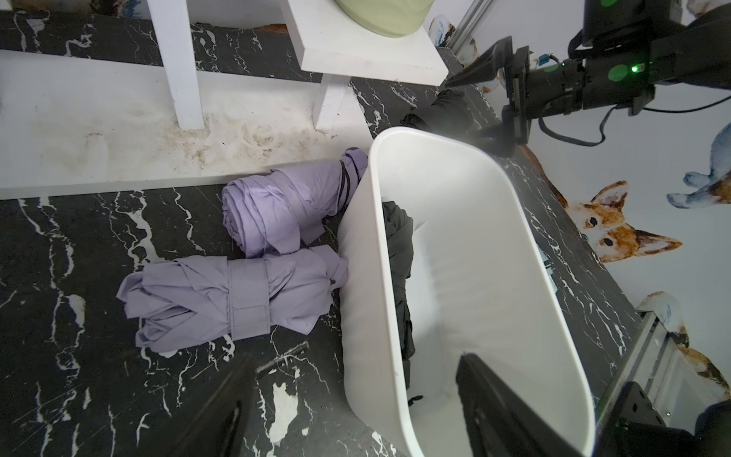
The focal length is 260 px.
In the wrist camera's image, what's the vertical gap between the white stand seen at (181, 86) and the gripper's pointing direction?
a: up by 87 mm
b: down by 87 mm
a
Operator check: the white stand seen at (181, 86) left or right of TCP?
a: left
b: right
a
What's the straight-line gap from fingertip to the purple umbrella seen at (199, 297)?
a: 288 mm
b: 148 mm
b
What's the remaining forward stroke to the white stand seen at (181, 86)?
a: 111 mm
b: 206 mm
b
